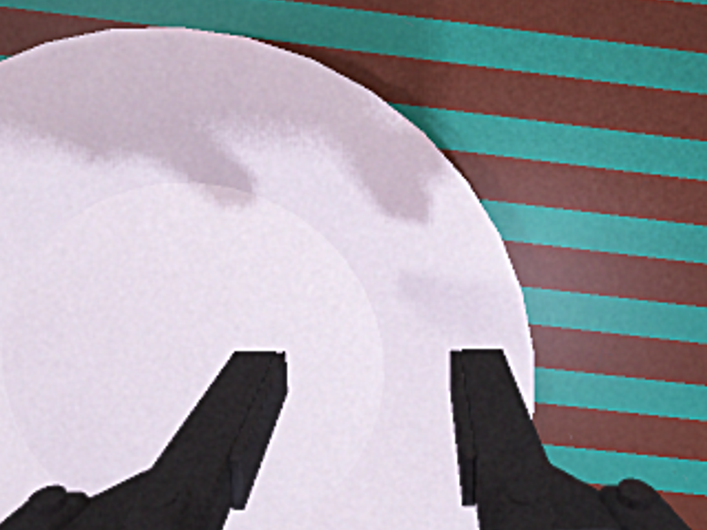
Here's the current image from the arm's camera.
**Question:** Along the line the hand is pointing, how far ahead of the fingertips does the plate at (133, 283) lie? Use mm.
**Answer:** roughly 70 mm

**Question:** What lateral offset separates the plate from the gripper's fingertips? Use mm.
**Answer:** left: 80 mm

